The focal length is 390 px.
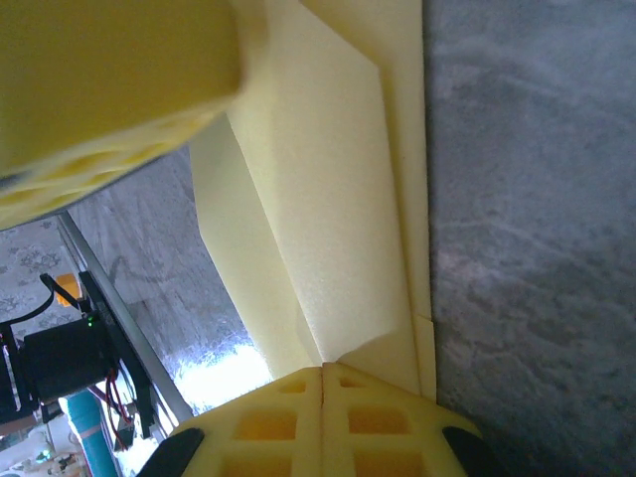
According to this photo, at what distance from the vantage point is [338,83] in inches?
2.64

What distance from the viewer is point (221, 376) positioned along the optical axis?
0.162 m

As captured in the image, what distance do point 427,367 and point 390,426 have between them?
0.52 inches

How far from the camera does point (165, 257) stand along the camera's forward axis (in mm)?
187

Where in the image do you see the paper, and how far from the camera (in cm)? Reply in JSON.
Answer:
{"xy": [338, 199], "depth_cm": 7.4}

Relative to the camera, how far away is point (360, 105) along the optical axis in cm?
6.5

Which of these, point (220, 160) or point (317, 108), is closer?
point (317, 108)

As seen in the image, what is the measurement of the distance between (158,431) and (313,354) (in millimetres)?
275

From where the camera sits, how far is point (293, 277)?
0.093m

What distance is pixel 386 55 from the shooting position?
0.198ft

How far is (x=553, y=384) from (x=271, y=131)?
0.068m

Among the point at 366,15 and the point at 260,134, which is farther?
the point at 260,134

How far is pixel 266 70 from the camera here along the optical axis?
0.257 ft

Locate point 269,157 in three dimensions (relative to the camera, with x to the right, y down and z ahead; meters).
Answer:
(-0.011, -0.018, 0.087)

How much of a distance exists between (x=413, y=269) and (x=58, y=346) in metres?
0.367

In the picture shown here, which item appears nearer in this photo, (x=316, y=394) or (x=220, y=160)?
(x=316, y=394)

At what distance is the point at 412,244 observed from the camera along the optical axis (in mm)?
67

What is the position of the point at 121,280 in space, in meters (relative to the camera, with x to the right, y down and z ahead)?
(-0.145, 0.031, 0.284)
